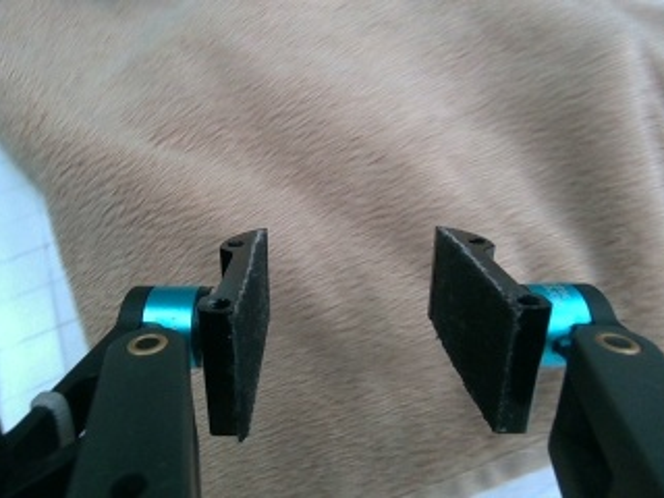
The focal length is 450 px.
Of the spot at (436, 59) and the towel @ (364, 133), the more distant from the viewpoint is the spot at (436, 59).
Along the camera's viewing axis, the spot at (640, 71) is 218mm out.
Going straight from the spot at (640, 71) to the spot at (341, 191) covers 154mm.
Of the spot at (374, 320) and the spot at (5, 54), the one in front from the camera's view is the spot at (374, 320).
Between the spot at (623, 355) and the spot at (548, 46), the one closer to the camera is the spot at (623, 355).
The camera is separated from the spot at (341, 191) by 190mm.
